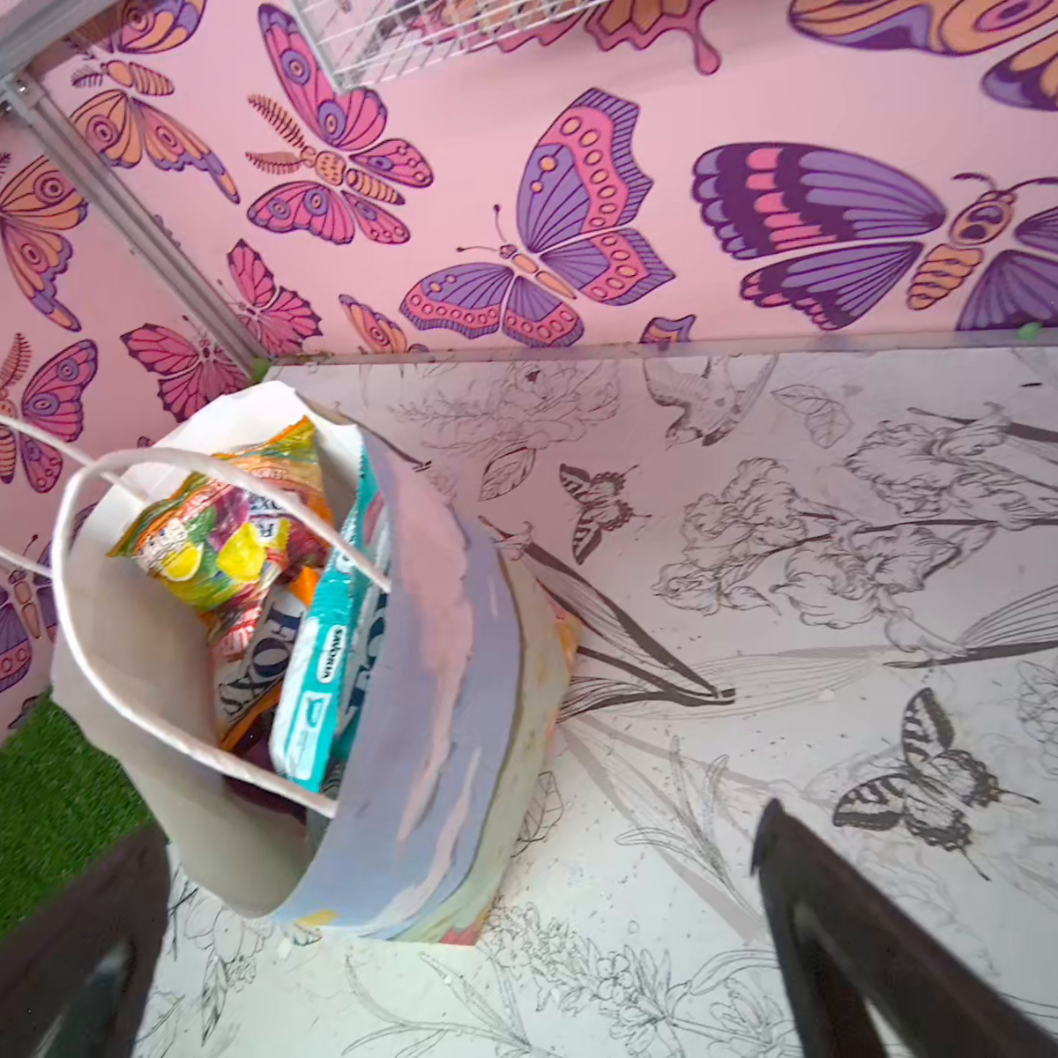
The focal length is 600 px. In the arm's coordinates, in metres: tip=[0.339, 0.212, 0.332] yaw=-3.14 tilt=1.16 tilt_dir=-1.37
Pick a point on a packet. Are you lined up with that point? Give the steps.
Packet: pixel (213, 541)
Spot straight below the gripper: (703, 955)
Gap right in the image ≈ -0.178 m
Gap up in the image ≈ 0.163 m
Image right, in the arm's axes = (cos(yaw), sin(yaw)) = (cos(-3.14), sin(-3.14)) = (-1.000, -0.002)
Image up, in the arm's axes = (-sin(yaw), cos(yaw)) = (0.002, -1.000)
Move = gap right · image right + gap up · image up = -0.178 · (-1.000, -0.002) + 0.163 · (0.002, -1.000) = (0.178, -0.163) m
New position = tip + move = (0.339, 0.212) + (0.178, -0.163) = (0.517, 0.049) m
Length of the move = √(0.178² + (-0.163)²) = 0.241 m
Lined up (within 0.02 m)? 0.241 ≥ 0.02, so no
